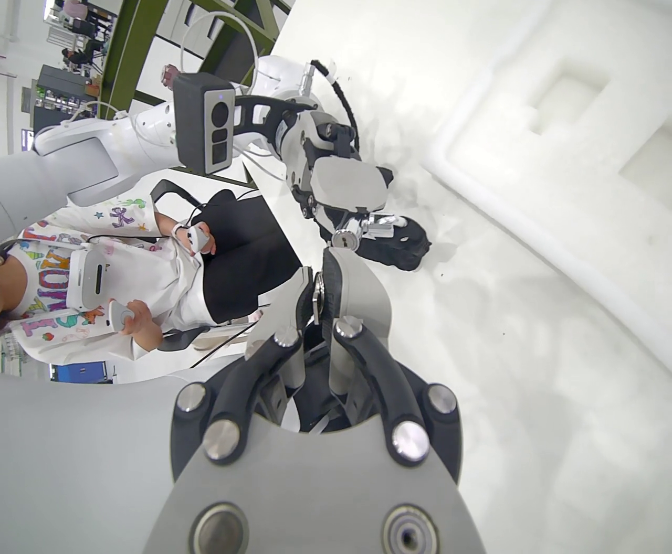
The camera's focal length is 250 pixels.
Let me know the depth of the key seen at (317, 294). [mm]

115 mm

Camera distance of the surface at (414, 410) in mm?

63 mm

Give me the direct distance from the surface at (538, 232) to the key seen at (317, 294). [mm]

195 mm

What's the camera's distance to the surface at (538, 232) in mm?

189 mm

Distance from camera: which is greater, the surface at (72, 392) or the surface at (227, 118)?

The surface at (72, 392)

